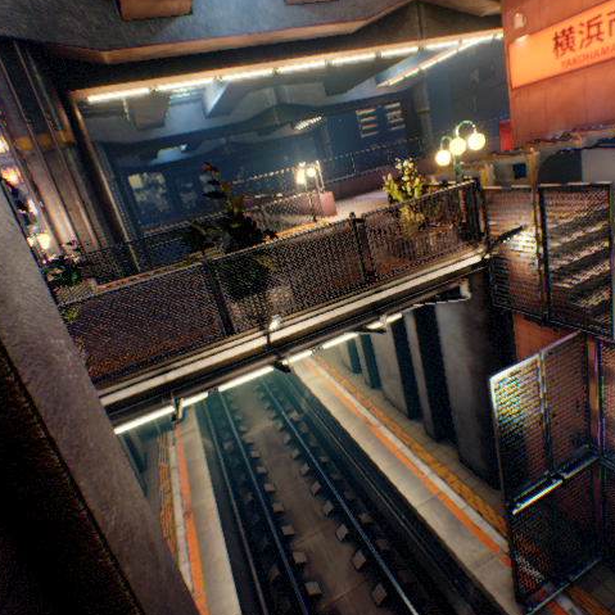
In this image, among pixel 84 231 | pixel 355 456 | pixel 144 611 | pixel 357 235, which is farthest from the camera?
pixel 84 231

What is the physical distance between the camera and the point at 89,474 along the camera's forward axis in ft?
11.1

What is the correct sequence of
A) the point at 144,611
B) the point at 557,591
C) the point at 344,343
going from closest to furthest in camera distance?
the point at 144,611, the point at 557,591, the point at 344,343

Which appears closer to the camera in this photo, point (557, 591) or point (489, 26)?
point (557, 591)

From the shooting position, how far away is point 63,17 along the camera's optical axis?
12380mm

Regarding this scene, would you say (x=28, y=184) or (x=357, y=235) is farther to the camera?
(x=28, y=184)

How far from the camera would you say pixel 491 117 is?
51.3 metres

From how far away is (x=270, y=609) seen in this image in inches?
409

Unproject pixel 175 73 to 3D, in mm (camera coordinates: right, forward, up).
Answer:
(-4712, 14908, 8438)

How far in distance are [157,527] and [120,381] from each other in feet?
7.08

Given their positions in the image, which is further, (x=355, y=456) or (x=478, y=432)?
(x=355, y=456)

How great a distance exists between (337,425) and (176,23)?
1455cm

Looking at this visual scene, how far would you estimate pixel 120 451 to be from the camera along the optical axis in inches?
176

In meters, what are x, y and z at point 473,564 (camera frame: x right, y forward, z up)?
(3.47, 8.50, -5.33)

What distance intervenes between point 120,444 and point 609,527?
8.85 metres

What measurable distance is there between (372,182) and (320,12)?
9508 mm

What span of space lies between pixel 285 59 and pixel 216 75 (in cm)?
278

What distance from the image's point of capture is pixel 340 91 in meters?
36.4

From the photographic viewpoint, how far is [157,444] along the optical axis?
15987mm

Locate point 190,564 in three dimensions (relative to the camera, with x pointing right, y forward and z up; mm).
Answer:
(-2824, 10553, -6303)

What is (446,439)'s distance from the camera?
12024 mm

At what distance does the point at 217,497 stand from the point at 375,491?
4965mm

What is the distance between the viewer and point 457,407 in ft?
33.6
